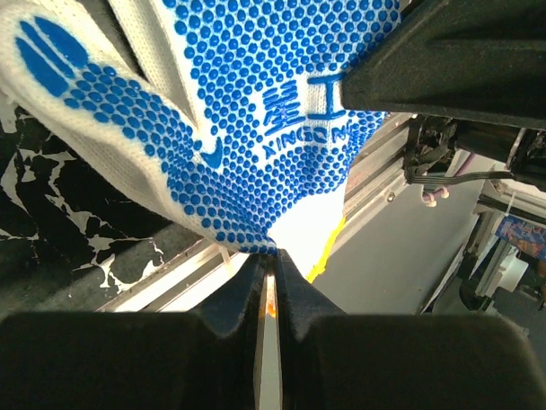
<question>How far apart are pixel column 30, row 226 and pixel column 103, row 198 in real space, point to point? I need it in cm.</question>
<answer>roughly 2.4 centimeters</answer>
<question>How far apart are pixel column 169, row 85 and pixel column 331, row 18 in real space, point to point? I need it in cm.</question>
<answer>roughly 6.1 centimeters</answer>
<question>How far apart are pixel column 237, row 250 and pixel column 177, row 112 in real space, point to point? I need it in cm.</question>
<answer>roughly 5.3 centimeters</answer>
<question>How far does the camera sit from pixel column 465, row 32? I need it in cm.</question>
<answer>roughly 11.2 centimeters</answer>
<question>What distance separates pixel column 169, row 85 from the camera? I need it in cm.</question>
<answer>roughly 11.2 centimeters</answer>
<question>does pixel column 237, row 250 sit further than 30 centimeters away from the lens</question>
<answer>no</answer>
